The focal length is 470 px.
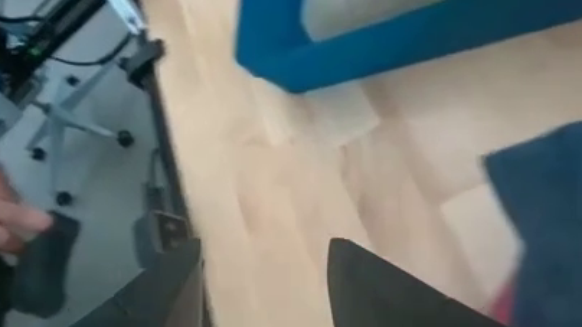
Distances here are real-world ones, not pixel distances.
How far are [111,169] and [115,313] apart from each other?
6.490 ft

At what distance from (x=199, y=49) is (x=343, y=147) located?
0.230 meters

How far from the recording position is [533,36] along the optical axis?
1.136 feet

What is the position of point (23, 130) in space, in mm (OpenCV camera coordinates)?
(-1491, -189, 2421)

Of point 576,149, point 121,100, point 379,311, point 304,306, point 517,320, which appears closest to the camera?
point 379,311

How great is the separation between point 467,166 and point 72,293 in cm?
181.5

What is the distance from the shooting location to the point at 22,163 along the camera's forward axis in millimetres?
2312

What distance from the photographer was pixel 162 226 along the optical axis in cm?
39.4

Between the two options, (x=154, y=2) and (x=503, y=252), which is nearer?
(x=503, y=252)

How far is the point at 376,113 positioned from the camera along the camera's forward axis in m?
0.384

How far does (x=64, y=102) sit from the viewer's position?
79.96 inches

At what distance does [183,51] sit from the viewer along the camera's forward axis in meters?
0.536

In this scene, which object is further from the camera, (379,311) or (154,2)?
(154,2)

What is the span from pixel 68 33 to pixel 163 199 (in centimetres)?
41.1

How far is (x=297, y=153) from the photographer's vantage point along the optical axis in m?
0.407

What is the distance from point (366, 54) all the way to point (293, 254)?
0.542 ft

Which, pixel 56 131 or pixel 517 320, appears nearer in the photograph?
pixel 517 320

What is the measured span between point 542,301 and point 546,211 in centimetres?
4.3

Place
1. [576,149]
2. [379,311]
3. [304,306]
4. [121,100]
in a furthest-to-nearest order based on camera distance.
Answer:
[121,100] > [304,306] > [576,149] > [379,311]

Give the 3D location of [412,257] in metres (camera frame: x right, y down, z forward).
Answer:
(0.082, 0.064, 0.331)

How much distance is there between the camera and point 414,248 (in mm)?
333

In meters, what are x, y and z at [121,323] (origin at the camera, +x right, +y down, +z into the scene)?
(-0.023, 0.022, 0.060)

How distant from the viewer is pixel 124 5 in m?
0.591
